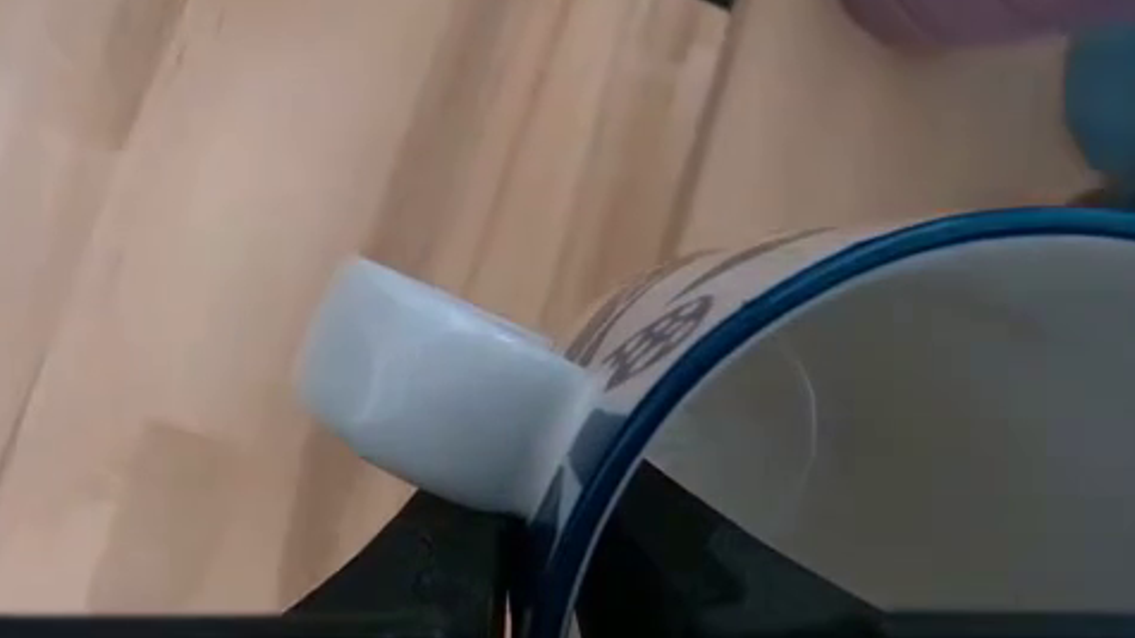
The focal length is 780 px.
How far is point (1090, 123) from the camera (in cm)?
24.7
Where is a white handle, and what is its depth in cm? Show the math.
Position in the image: (438, 385)
Endpoints: (399, 477), (476, 310)
Apparent size = sqrt((476 - 399)^2 + (477 - 310)^2) = 184 px
Real size ≈ 2.0 cm
Depth = focal length * real size / apparent size = 780 * 2.0 / 184 = 8.5 cm
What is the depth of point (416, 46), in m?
0.356
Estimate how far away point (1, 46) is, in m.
0.317
